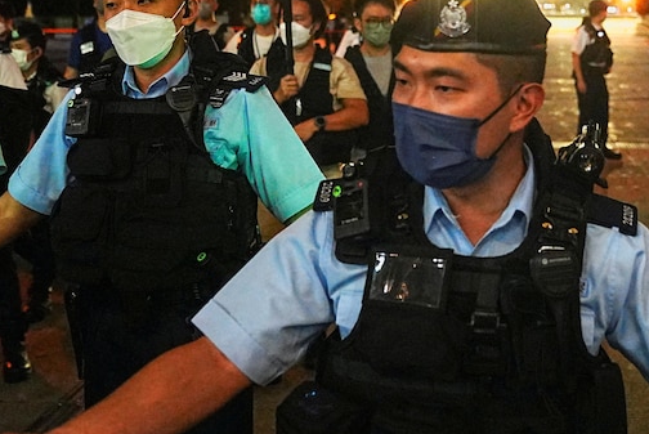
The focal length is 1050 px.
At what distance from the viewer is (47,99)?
7688 mm

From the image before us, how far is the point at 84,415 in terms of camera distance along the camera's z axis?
2.04 metres

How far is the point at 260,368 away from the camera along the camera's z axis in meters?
2.16

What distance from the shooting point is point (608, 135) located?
14.2 m

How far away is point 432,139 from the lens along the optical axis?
210 cm

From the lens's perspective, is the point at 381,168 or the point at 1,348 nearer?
the point at 381,168

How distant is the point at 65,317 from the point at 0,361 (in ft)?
2.63

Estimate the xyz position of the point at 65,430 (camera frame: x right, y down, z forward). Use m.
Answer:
(-0.49, 0.40, 1.99)

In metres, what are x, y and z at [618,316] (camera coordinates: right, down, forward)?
(0.58, 0.20, 2.09)

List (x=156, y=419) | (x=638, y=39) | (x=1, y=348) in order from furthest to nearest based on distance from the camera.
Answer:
(x=638, y=39)
(x=1, y=348)
(x=156, y=419)

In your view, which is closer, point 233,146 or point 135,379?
point 135,379

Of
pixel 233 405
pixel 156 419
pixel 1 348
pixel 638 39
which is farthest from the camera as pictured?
pixel 638 39

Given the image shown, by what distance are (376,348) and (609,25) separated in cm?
6492

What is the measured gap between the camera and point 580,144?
7.20ft

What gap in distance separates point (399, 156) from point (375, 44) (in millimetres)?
4941

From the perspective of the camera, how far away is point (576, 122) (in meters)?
15.7

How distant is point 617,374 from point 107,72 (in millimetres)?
2005

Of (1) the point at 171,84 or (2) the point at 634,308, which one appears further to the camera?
(1) the point at 171,84

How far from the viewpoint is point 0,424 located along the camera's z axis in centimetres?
519

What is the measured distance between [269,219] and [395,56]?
163 inches

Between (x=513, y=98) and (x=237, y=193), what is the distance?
1280 mm

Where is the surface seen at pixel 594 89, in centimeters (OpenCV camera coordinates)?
(326, -154, 1266)

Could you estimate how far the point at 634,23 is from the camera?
67.0 meters
